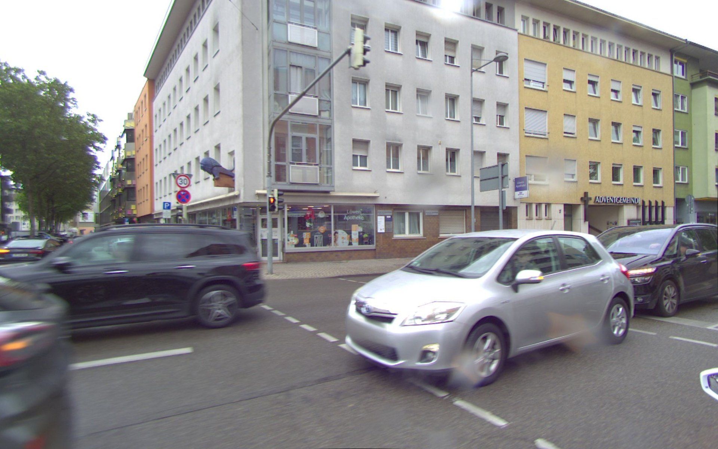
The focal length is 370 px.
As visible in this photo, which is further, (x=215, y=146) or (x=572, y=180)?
(x=572, y=180)

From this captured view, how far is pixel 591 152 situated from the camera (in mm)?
25997

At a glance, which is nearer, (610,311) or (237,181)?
(610,311)

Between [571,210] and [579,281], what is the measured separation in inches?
955

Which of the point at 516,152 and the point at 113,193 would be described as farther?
the point at 113,193

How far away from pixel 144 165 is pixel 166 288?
34985mm

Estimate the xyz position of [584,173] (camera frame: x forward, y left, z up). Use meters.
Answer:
(25.70, -15.57, 3.62)

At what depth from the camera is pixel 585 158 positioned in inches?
1016

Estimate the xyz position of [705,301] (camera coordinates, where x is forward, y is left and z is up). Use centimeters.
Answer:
(801, -747, -156)

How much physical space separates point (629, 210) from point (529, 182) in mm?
10647

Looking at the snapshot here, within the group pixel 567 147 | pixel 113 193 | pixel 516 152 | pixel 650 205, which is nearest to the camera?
pixel 516 152

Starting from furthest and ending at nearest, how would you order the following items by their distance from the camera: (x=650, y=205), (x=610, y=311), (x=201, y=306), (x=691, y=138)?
(x=691, y=138)
(x=650, y=205)
(x=201, y=306)
(x=610, y=311)

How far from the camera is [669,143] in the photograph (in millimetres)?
30225

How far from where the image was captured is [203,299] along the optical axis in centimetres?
593

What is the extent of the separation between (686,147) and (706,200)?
5.29 m

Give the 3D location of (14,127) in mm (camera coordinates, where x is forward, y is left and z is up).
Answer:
(34570, 32599, 8972)

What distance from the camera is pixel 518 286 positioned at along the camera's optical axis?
397 cm

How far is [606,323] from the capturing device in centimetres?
494

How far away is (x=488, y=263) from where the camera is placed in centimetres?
551

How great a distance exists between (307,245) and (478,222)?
10674 millimetres

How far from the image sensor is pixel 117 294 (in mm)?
5449

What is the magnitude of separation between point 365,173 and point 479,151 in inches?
306

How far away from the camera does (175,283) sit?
19.0 feet
